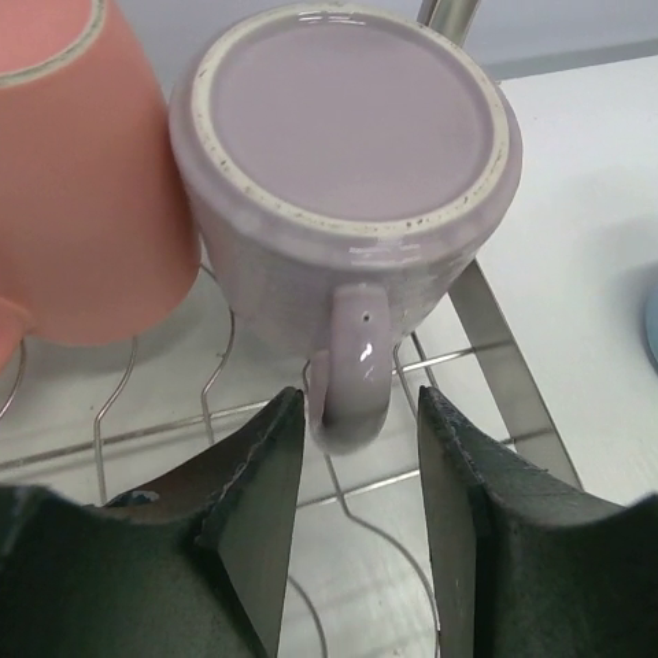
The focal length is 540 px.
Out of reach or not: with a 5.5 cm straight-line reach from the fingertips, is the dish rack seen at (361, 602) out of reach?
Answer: Yes
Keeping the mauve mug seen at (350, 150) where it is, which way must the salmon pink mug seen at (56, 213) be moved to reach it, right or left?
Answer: Right
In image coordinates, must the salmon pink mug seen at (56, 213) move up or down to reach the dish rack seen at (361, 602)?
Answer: Down
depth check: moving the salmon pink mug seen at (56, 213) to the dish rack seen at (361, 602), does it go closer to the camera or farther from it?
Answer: Farther
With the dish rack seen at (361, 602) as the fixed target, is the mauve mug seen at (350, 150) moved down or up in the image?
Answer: Down
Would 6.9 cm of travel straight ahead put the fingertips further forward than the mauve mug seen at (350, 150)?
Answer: Yes
